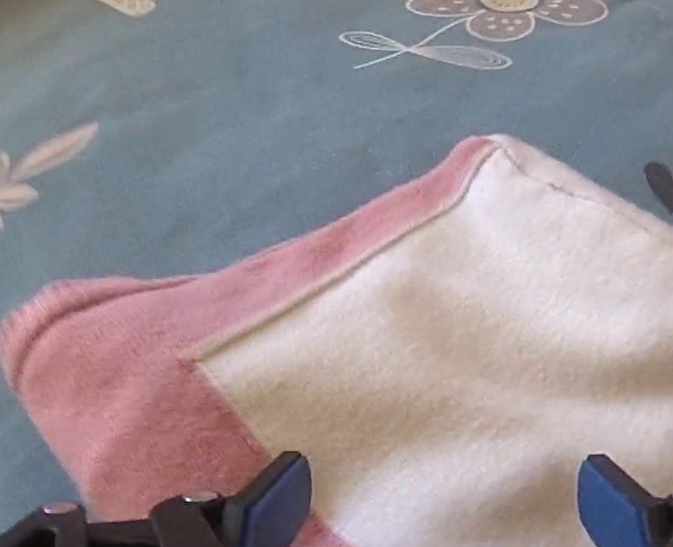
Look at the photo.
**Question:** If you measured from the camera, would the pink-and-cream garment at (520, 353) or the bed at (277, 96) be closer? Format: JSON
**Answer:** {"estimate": "pink-and-cream garment"}

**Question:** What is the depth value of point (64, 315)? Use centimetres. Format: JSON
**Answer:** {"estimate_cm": 24.4}

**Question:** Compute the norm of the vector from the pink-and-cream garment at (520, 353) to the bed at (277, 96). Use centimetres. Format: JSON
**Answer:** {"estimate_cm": 26.7}

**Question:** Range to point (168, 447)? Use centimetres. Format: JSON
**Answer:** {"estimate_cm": 19.8}

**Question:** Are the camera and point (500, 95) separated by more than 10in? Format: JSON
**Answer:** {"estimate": true}

